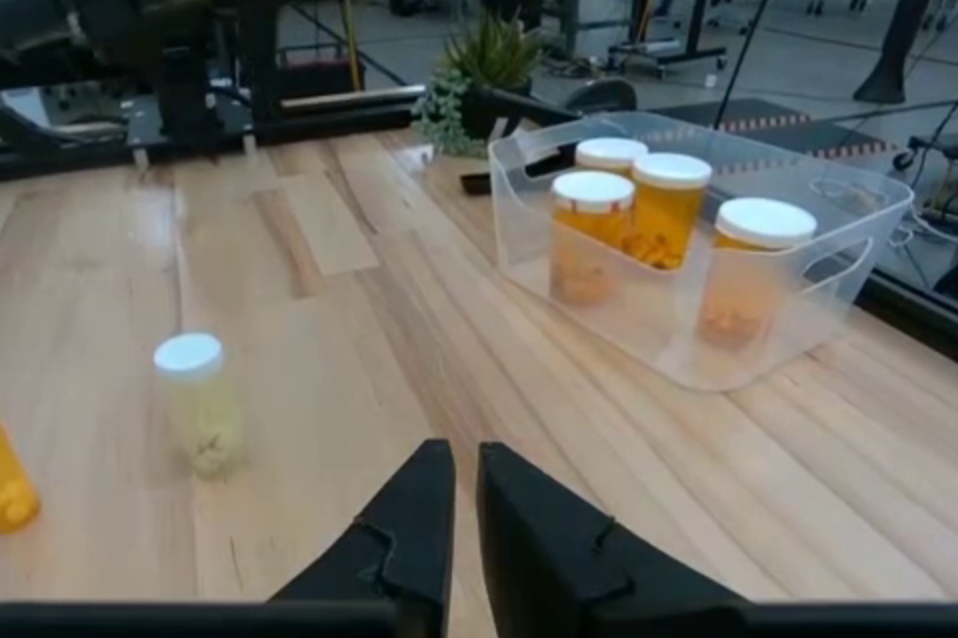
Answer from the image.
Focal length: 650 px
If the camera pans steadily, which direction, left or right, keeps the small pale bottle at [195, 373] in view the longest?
left
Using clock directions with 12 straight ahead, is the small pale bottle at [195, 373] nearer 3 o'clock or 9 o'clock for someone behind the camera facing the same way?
9 o'clock
